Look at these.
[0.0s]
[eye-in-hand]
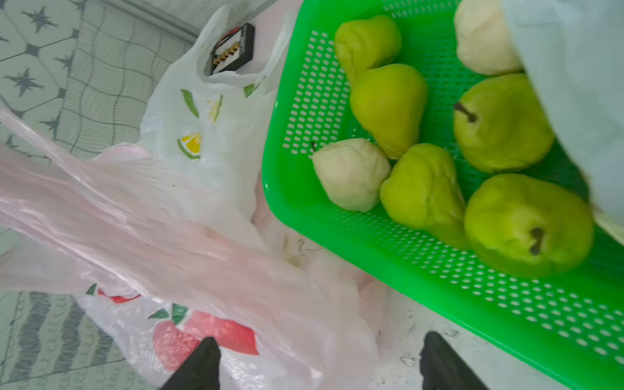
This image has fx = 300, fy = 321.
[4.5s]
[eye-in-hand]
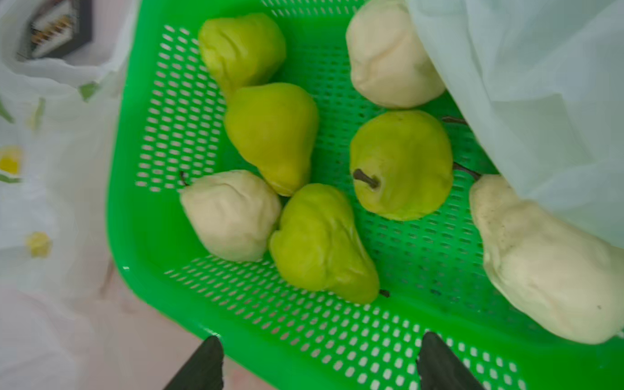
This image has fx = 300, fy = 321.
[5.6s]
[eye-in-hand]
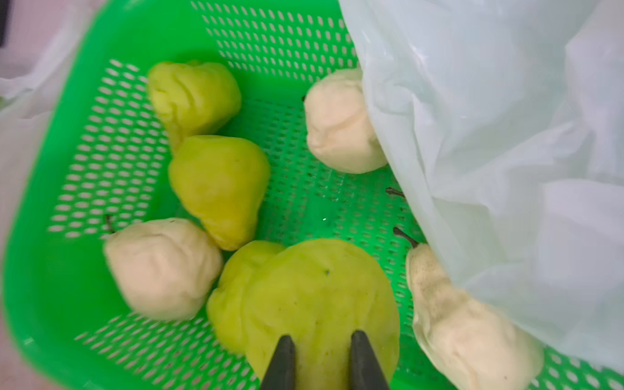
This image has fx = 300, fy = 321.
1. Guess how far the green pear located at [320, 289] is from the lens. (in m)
0.103 metres
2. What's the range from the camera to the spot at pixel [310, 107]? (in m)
0.209 metres
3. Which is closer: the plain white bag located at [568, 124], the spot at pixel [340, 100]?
the plain white bag located at [568, 124]
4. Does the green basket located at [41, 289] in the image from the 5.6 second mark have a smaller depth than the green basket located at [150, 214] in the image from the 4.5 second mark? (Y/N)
Y
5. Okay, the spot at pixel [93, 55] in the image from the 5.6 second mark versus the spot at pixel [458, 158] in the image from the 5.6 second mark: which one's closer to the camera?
the spot at pixel [458, 158] in the image from the 5.6 second mark
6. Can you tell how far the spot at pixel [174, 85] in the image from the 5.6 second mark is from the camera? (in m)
0.226 metres
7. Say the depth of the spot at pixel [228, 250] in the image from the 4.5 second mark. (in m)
0.238 metres
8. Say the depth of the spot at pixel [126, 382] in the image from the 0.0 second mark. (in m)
0.646 metres
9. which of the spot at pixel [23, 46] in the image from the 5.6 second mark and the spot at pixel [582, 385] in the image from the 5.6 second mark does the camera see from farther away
the spot at pixel [23, 46] in the image from the 5.6 second mark
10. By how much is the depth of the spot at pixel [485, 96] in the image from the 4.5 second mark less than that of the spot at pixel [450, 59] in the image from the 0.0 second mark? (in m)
0.171 metres
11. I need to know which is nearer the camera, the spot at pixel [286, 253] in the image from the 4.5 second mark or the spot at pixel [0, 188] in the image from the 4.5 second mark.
the spot at pixel [286, 253] in the image from the 4.5 second mark
